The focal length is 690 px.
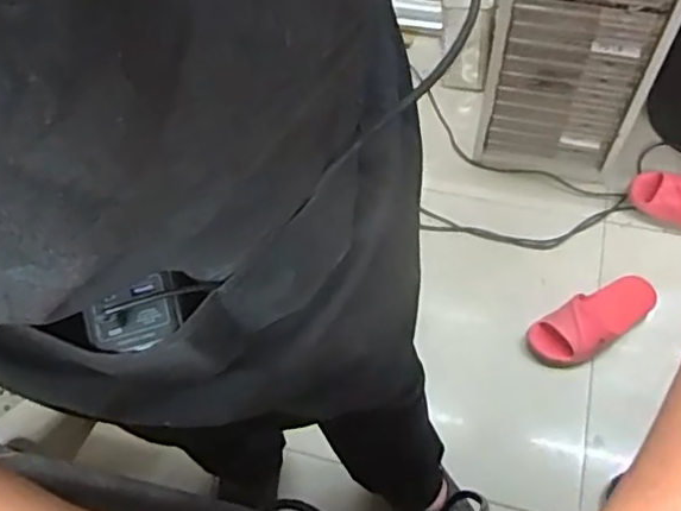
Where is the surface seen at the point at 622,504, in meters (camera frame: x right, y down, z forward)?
(0.082, 0.072, 0.202)

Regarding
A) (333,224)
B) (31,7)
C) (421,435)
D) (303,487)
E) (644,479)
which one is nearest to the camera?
(31,7)

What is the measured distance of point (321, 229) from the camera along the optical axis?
0.40 meters

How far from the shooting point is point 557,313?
49.83 inches

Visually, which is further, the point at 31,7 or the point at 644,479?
the point at 644,479

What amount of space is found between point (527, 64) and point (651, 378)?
2.087 feet

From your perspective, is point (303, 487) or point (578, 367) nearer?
point (303, 487)

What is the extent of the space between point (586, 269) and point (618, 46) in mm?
433

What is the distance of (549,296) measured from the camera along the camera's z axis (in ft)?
4.41

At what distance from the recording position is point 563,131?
1370mm

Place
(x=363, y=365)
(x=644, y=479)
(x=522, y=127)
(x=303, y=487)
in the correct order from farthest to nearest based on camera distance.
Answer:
1. (x=522, y=127)
2. (x=303, y=487)
3. (x=363, y=365)
4. (x=644, y=479)

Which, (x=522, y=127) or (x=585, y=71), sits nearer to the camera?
(x=585, y=71)

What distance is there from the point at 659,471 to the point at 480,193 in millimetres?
1260

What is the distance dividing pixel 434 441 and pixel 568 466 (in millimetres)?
284

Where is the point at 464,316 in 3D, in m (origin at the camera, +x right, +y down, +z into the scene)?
(0.232, 0.115, 1.301)

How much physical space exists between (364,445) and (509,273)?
1.721 ft

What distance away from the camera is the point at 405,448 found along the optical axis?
3.350 feet

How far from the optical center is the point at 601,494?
1159 millimetres

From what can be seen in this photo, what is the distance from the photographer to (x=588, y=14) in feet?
3.71

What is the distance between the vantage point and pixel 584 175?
1436 millimetres

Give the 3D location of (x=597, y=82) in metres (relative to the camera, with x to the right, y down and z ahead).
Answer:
(0.458, -0.308, 1.239)

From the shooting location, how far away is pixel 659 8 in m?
1.08

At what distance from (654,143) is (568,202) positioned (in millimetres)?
259
